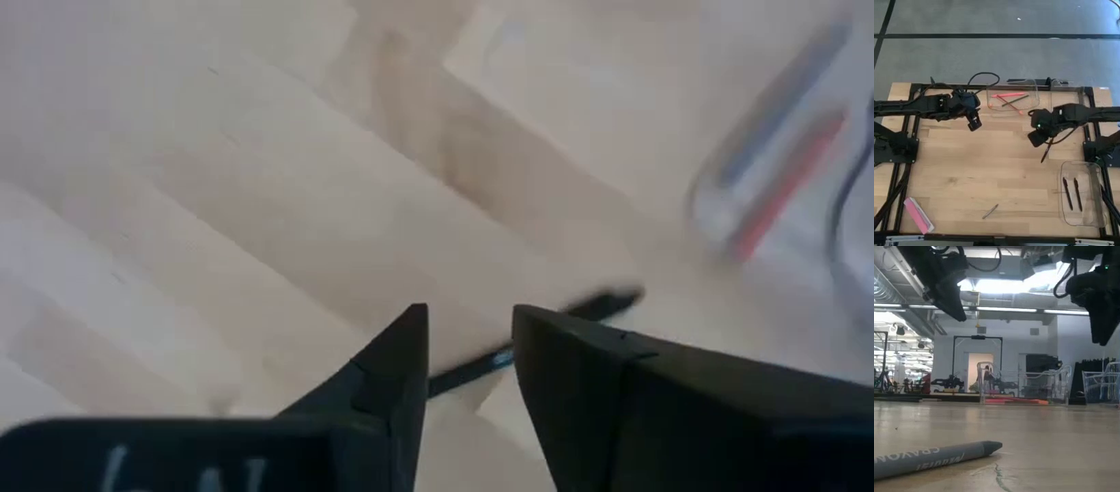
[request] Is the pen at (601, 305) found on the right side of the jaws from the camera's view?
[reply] yes
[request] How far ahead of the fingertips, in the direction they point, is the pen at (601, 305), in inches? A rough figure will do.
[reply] about 4 inches
